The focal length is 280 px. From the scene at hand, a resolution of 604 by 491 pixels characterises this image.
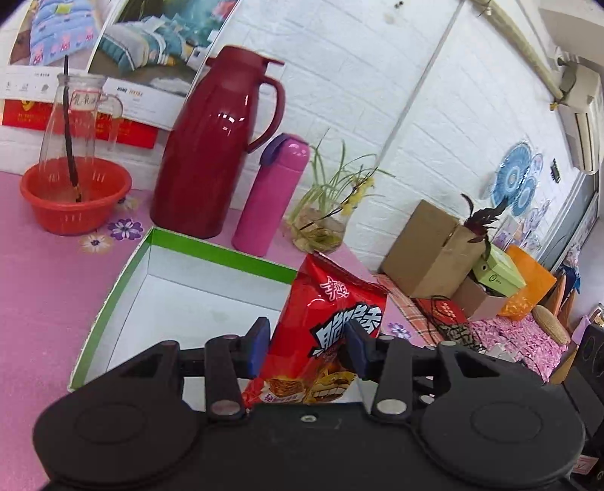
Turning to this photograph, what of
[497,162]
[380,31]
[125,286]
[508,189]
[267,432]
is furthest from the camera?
[508,189]

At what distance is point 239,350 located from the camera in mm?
99

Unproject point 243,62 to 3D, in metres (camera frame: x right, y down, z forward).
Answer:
(-0.090, -0.271, 0.313)

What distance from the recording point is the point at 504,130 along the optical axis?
709mm

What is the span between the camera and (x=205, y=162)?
36.9 cm

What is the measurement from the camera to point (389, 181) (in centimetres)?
67.1

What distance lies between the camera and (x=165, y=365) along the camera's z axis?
7.3cm

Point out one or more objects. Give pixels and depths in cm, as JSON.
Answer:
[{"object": "green-rimmed box", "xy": [113, 298], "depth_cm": 18.5}, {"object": "red snack bag", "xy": [332, 332], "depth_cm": 14.0}]

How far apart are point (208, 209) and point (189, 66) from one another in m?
0.242

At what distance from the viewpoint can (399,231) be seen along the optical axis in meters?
0.798

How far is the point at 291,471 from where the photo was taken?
4.1cm

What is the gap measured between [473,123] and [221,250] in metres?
0.776

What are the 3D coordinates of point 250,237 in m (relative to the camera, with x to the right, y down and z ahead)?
(-0.091, -0.032, 0.433)

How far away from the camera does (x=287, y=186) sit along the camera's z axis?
398 millimetres

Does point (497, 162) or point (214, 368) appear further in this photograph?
point (497, 162)

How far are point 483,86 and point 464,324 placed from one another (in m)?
0.727

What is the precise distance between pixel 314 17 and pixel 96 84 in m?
0.380

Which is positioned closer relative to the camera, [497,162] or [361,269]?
[361,269]
